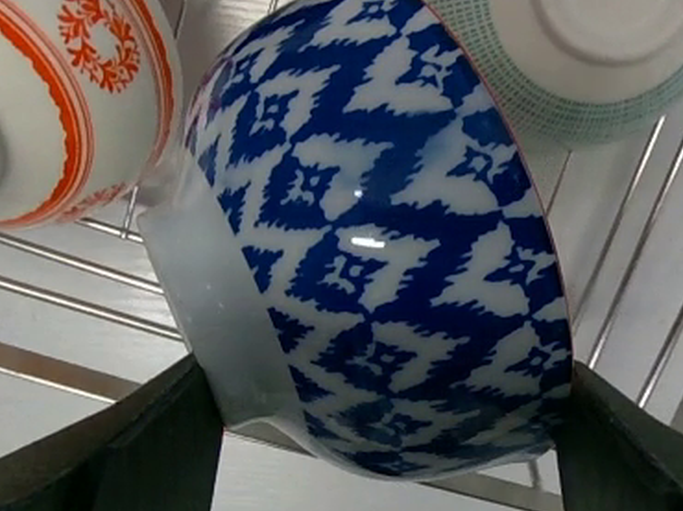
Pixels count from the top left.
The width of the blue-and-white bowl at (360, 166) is 66 millimeters.
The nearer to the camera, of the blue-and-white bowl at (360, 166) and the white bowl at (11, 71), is the blue-and-white bowl.
